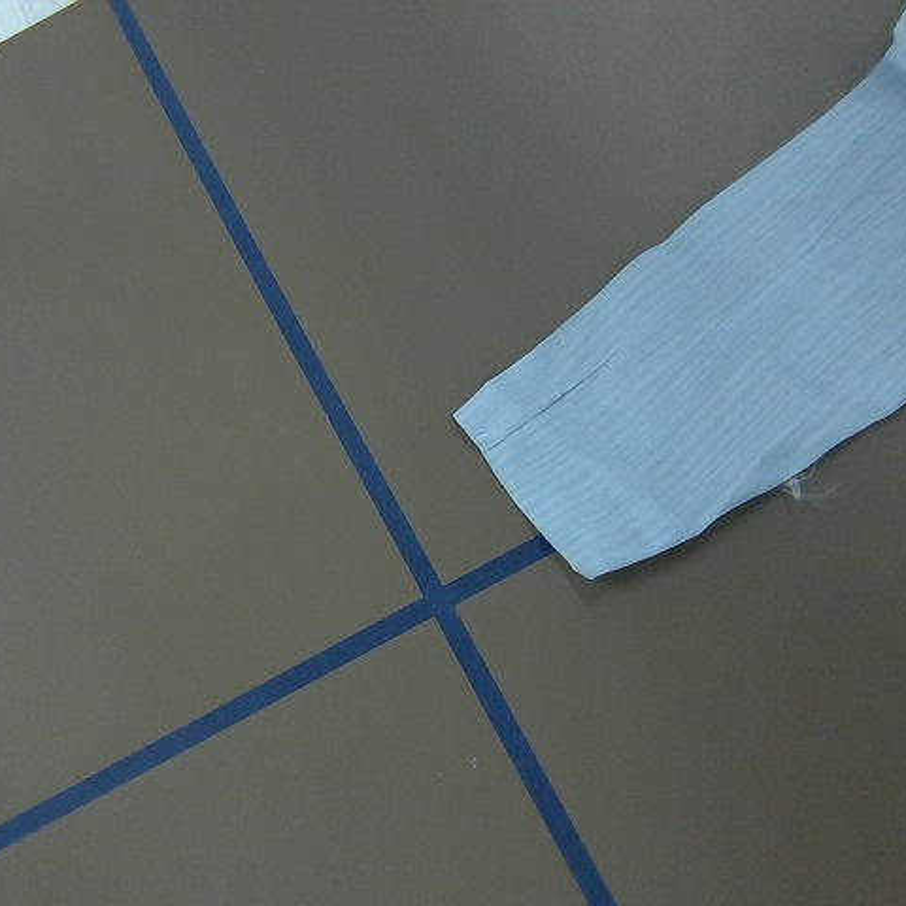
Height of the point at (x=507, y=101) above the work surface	0.0 centimeters
